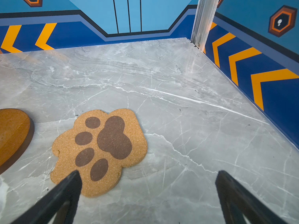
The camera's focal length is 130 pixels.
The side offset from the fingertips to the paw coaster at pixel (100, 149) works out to 0.069 m left.
